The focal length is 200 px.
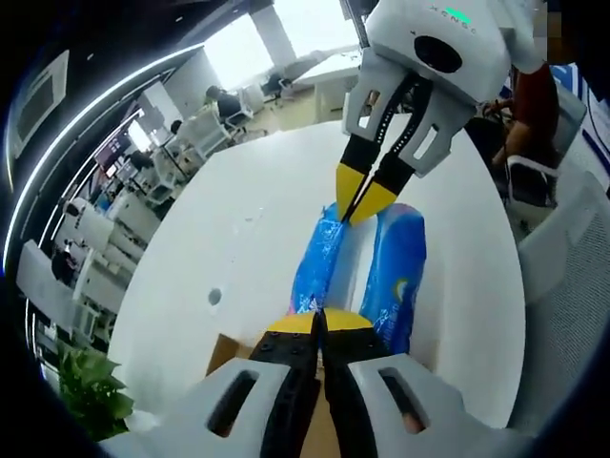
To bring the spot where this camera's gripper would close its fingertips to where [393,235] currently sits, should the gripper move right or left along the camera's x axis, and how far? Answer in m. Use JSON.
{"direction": "right", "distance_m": 0.061}

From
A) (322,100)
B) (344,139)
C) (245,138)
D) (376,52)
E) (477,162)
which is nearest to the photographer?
(376,52)

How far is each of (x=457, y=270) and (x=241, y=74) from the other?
5819 millimetres

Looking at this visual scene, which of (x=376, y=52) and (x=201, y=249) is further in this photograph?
(x=201, y=249)

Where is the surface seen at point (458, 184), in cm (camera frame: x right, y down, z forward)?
(31.6, -7.8, 35.2)

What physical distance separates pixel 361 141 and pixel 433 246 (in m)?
0.266

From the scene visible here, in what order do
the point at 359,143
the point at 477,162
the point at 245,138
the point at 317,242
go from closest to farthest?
1. the point at 359,143
2. the point at 317,242
3. the point at 477,162
4. the point at 245,138

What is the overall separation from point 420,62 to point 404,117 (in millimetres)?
637

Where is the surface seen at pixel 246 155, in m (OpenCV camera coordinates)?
(-0.286, -0.278, 0.793)

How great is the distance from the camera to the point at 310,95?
365.5 centimetres

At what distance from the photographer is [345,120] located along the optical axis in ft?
0.400

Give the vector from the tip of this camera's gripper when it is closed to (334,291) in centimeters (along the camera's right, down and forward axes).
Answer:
(1.6, -0.3, 0.6)

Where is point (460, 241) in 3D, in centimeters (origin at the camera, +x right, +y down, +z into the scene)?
(25.7, 3.7, 28.3)

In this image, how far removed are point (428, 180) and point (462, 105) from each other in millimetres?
347

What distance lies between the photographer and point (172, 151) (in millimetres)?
2867

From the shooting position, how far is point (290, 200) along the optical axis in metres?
0.498

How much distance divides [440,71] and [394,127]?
1.878ft

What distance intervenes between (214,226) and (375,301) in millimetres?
546

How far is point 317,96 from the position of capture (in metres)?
1.987

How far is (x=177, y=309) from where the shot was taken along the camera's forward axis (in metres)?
0.396

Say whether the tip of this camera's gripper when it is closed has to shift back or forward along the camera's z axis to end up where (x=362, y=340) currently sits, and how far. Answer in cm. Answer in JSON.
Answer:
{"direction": "back", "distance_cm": 5.4}

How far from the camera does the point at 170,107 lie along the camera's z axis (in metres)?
4.399

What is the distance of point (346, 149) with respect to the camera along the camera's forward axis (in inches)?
5.08

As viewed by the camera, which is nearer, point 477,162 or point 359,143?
point 359,143

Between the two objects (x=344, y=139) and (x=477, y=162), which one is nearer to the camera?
(x=477, y=162)

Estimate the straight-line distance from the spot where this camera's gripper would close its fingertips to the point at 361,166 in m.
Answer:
0.094

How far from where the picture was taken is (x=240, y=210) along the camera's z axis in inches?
21.61
